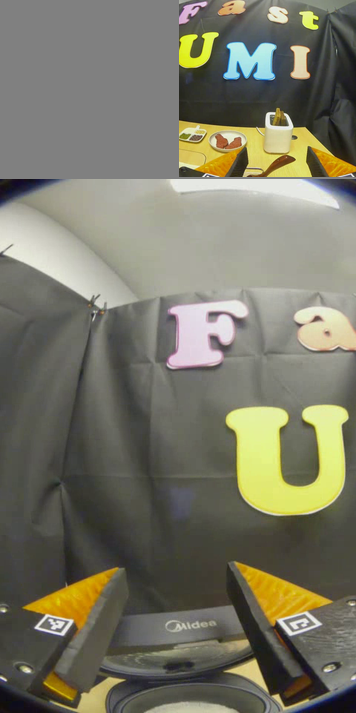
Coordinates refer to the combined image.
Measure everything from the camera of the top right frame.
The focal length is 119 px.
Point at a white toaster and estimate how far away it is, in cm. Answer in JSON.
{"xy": [278, 136], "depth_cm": 46.5}
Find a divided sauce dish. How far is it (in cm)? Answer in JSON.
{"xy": [192, 135], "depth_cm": 50.8}
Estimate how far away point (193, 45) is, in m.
0.62
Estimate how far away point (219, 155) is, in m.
0.42
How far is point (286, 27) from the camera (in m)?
0.80
